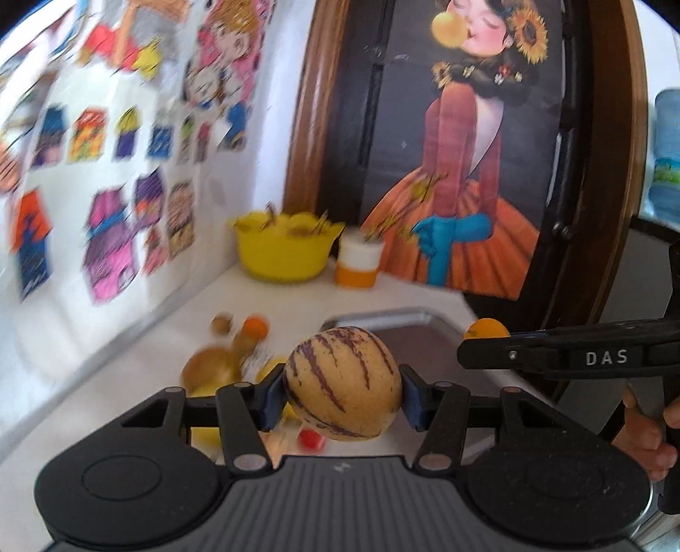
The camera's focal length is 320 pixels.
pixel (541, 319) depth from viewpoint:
984 millimetres
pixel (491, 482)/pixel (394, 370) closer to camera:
Pixel (491, 482)
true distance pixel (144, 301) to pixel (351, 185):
677 millimetres
